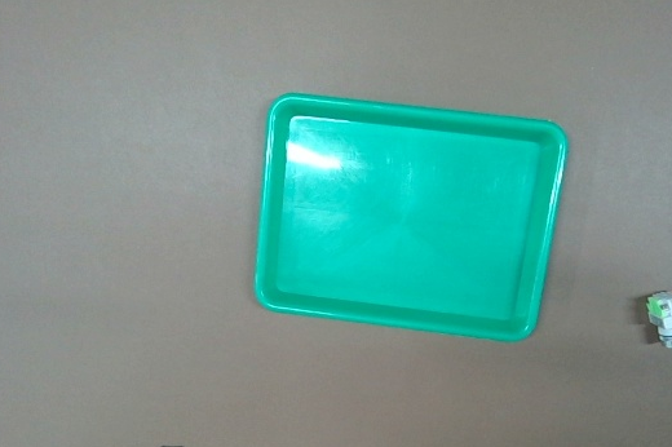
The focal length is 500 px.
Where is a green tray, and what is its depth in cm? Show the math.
Location: (407, 216)
Opposite edges: (262, 200), (552, 233)
Apparent span = sqrt((552 - 262)^2 + (233 - 200)^2) = 292 px
Real span: about 33.5 cm
Depth = focal length * real span / apparent span = 500 * 33.5 / 292 = 57.4 cm
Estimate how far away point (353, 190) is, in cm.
59.6
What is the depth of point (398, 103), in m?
0.569
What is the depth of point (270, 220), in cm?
59.4
